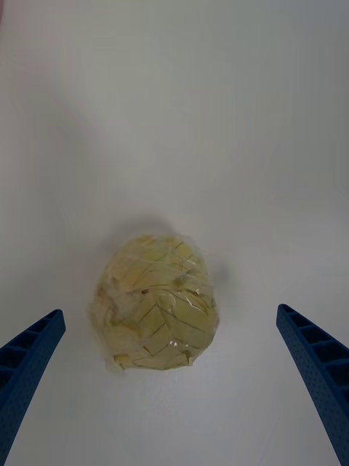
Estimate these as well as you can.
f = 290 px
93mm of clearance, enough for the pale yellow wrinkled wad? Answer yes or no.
Yes.
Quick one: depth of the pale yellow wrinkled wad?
116mm.
